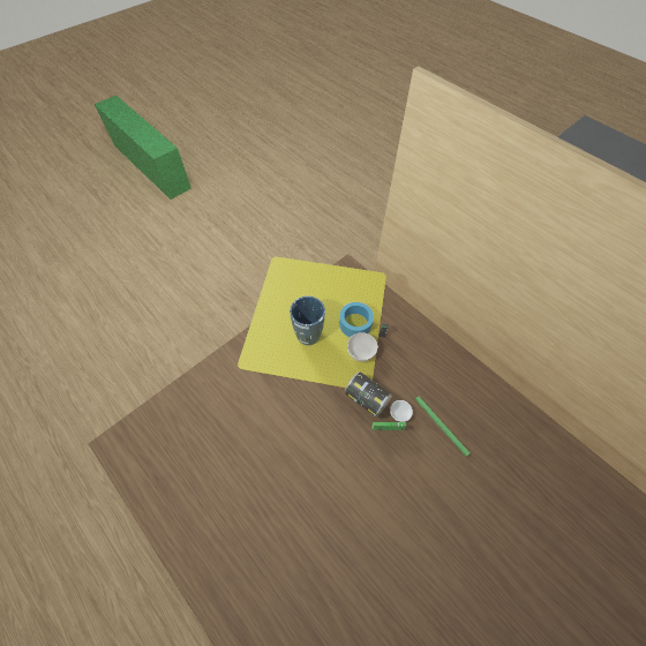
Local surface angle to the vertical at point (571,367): 0°
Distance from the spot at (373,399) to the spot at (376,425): 66 mm
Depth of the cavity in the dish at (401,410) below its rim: 17 mm
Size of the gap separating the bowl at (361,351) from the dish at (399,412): 137 mm
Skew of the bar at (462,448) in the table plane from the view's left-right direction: 54°
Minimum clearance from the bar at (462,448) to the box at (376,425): 80 mm
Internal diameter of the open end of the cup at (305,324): 88 mm
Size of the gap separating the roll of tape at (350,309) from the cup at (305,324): 56 mm
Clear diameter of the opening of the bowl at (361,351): 86 mm
